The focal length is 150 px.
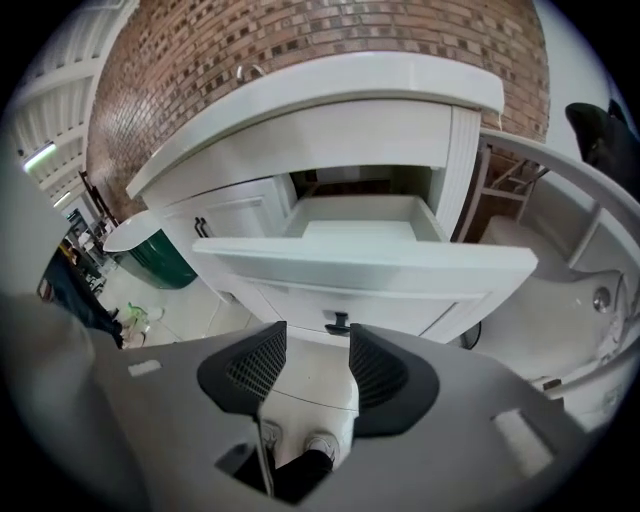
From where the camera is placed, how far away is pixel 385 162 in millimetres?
223

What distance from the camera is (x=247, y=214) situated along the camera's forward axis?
35.9 cm

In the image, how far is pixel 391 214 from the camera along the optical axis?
32.7cm

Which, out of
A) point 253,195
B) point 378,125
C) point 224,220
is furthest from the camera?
point 224,220

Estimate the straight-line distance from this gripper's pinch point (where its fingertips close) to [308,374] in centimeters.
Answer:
62.5

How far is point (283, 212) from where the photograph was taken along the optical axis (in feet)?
1.112

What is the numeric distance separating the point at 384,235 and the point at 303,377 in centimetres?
63.4

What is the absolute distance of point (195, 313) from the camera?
2.738 ft

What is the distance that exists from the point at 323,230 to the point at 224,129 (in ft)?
0.976

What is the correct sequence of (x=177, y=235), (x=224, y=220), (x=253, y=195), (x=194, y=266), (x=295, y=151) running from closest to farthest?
(x=295, y=151) < (x=253, y=195) < (x=224, y=220) < (x=177, y=235) < (x=194, y=266)

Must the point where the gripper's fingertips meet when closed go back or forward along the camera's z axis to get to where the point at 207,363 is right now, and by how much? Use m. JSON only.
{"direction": "back", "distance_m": 0.064}

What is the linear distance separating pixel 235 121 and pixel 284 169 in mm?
128

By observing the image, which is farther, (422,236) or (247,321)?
(247,321)

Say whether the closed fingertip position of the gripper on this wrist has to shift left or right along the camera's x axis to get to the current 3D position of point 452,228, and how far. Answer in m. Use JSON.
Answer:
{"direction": "right", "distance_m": 0.301}

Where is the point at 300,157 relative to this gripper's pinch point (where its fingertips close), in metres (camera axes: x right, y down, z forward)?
(-0.023, -0.222, 0.140)

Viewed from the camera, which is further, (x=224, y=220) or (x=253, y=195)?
(x=224, y=220)

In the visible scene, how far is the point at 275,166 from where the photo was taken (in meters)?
0.266

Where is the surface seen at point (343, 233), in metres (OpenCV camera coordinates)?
(0.060, -0.039, 0.340)

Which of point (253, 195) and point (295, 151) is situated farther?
point (253, 195)

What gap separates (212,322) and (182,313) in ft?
1.353

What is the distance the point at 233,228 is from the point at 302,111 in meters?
0.344

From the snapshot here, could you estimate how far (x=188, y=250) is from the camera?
555 mm

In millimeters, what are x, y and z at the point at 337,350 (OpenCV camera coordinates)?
(86, 425, 564)

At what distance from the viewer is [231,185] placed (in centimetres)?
31.2

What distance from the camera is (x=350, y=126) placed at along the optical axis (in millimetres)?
195

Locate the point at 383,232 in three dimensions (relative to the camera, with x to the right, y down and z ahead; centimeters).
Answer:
(14.9, -4.0, 32.0)
